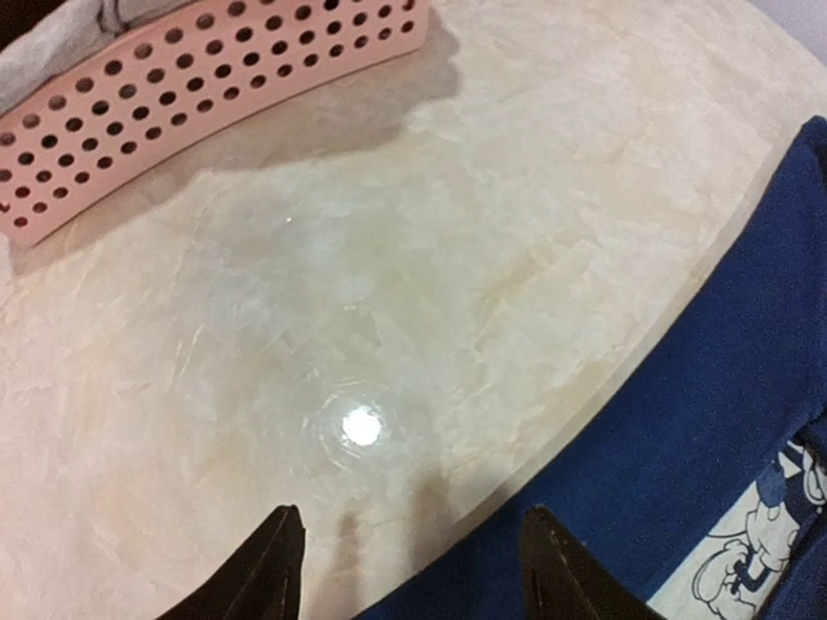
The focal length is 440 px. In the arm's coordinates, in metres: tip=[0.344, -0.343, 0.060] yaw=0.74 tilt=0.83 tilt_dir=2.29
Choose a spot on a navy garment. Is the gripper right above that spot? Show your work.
Navy garment: pixel (733, 381)
Going straight down, the gripper lands at: (408, 511)
Gap right in the picture ≈ 0.147 m
Gap up in the picture ≈ 0.041 m
Picture right, in the arm's axes = (cos(yaw), sin(yaw)) = (cos(0.74), sin(0.74)) = (0.738, 0.674)
Picture up, in the arm's axes = (-sin(yaw), cos(yaw)) = (-0.674, 0.738)
Move = gap right * picture right + gap up * picture up = 0.147 * (0.738, 0.674) + 0.041 * (-0.674, 0.738) = (0.081, 0.129) m
Target = tip + move = (0.344, -0.343) + (0.081, 0.129) = (0.425, -0.214) m
Length of the move = sqrt(0.081^2 + 0.129^2) = 0.152 m
Lined up (within 0.02 m)? 0.152 >= 0.02, so no
